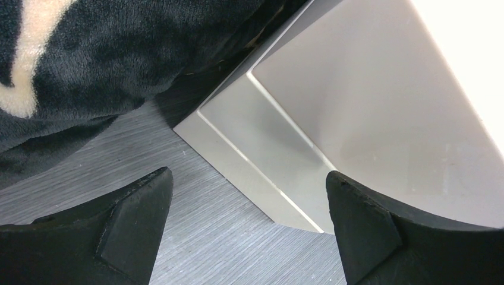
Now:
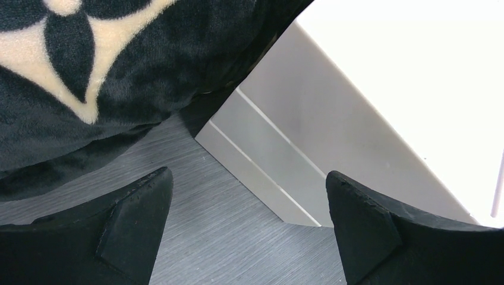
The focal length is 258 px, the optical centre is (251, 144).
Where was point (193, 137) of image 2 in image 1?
[171, 127]
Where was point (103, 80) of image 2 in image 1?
[43, 51]
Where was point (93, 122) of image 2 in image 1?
[29, 115]
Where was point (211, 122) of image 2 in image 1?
[198, 111]
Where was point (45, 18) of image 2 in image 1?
out of view
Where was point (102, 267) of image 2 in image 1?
on the gripper
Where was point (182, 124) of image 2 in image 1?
[157, 112]
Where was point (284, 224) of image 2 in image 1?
[275, 225]
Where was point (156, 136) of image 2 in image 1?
[124, 126]
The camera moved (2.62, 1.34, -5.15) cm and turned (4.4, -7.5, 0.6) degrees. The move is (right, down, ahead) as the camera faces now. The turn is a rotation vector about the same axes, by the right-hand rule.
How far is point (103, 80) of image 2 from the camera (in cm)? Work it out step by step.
Match in image 1: (43, 51)
Lens distortion: small
With the camera's turn undone = (43, 51) rotated by (-4.4, 7.5, -0.6) degrees = (97, 82)
Disparity in x = 97 − 103 = -6 px, too small to triangulate
Estimated depth ≈ 17.4 cm
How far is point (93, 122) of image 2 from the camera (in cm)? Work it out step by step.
Match in image 1: (29, 115)
Lens distortion: small
With the camera's turn undone = (29, 115) rotated by (-4.4, 7.5, -0.6) degrees = (83, 139)
Disparity in y = 139 − 122 = 17 px
Pixels from centre = 139 − 144 = -5 px
Depth = (focal length × move down − pixels from centre × move ahead) / disparity = (258 × 1.34 − (-5) × (-5.15)) / 17 = (345.72 − 25.75) / 17 = 319.97 / 17 = 18.8 cm
